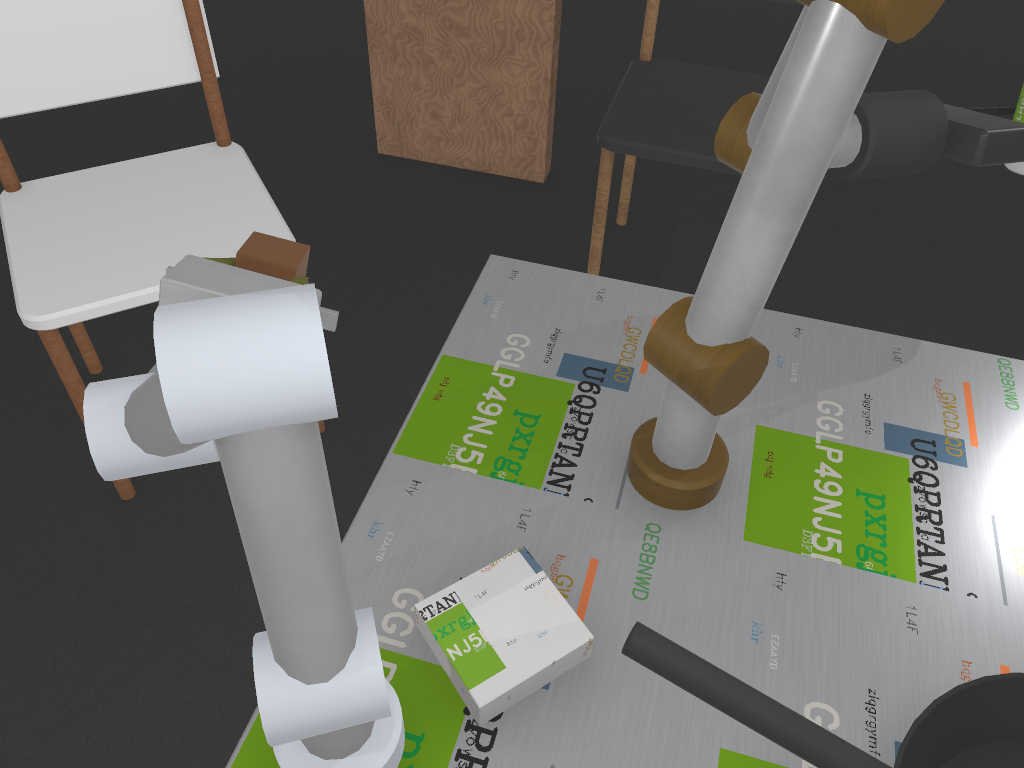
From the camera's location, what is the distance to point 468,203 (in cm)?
234.0

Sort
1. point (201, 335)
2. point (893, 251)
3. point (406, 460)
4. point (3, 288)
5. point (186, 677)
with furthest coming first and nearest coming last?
point (893, 251) → point (3, 288) → point (186, 677) → point (406, 460) → point (201, 335)

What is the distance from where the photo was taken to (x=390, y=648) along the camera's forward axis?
0.579 metres

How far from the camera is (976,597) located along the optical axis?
621 mm

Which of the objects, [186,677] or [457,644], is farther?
[186,677]

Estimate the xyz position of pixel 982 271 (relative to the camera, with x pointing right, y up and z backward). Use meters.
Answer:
(1.232, 0.295, -2.188)

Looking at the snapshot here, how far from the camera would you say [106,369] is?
6.040 feet

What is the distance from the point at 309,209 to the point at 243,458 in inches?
80.76

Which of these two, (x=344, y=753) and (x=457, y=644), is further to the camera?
(x=457, y=644)

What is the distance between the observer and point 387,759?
49.6 centimetres

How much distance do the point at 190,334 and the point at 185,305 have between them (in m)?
0.021

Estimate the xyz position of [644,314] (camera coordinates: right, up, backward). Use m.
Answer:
(0.133, 0.070, -0.838)

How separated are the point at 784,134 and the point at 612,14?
3127 millimetres

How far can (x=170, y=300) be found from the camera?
0.602 m

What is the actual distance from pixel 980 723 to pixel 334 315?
530 millimetres

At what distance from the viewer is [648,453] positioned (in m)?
0.664

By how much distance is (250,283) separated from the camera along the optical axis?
621mm

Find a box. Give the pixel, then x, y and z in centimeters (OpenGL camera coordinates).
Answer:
(502, 633), at (-0.6, -16.6, -55.7)
